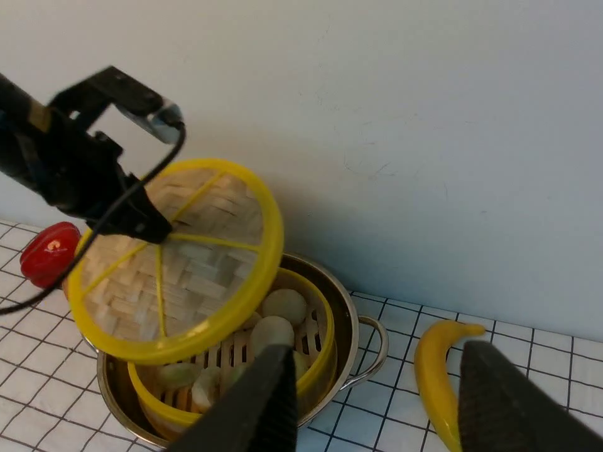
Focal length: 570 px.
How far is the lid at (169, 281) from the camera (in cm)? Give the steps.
Physical size ≈ 22.2 cm
Endpoints: (104, 351), (262, 183)
Size in the image = √((262 - 104)² + (351 - 183)²) = 231 px
Depth = focal length × physical size / size in the image = 570 × 22.2 / 231 = 54.8 cm
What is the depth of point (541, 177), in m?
0.59
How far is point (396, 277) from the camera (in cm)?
74.4
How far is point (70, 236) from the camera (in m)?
0.78
